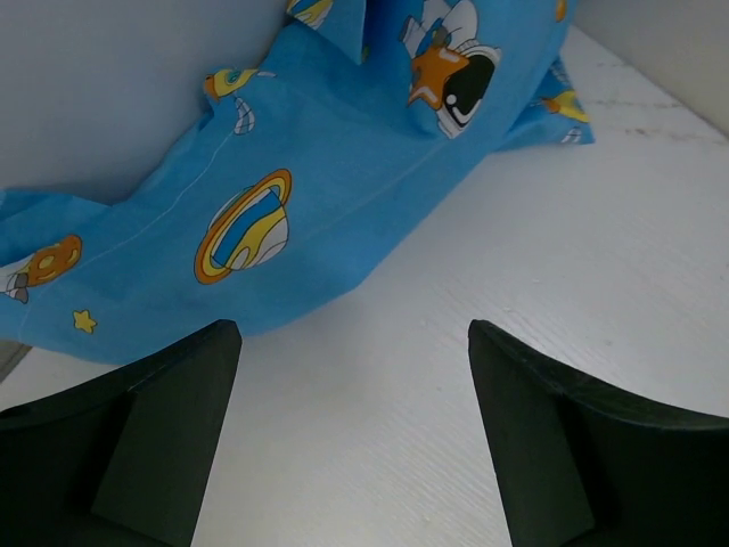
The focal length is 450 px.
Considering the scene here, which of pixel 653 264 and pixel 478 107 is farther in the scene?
pixel 653 264

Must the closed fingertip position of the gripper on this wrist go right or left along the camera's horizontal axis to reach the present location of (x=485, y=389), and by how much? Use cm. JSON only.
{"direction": "right", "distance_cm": 4.0}

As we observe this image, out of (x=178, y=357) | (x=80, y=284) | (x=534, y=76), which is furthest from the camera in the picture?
(x=534, y=76)

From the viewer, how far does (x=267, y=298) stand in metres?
0.21

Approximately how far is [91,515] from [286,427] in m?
0.19

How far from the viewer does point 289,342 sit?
26.0 cm

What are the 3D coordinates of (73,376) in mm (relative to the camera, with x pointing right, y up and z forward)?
(-175, -57, 262)

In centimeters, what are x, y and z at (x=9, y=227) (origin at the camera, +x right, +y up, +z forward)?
(-18.1, 2.7, 22.3)

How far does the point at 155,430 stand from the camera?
3.65 inches

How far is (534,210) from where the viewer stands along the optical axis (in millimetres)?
263

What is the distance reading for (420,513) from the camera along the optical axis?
0.831 feet

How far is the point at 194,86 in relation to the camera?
26.4cm

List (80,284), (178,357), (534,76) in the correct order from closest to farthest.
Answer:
(178,357), (80,284), (534,76)

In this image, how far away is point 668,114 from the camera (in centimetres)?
26.7

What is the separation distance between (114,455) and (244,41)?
0.860ft

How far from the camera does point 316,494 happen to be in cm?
25.5

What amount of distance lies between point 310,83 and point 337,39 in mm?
30

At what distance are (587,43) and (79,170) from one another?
30.6cm

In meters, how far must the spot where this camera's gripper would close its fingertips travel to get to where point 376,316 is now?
0.11

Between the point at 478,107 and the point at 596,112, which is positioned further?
the point at 596,112

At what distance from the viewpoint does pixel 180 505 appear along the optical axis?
0.10 metres

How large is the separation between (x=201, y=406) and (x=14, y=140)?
17.7cm

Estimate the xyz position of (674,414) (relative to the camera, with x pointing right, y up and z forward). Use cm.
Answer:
(4.8, -2.1, 6.9)

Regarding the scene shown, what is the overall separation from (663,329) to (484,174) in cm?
13.8

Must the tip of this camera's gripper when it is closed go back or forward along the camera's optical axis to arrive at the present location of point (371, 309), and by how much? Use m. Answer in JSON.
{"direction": "forward", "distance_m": 0.111}

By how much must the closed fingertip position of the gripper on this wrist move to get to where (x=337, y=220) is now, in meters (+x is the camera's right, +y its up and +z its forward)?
(-0.008, 0.044, 0.063)

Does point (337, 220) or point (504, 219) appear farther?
point (504, 219)
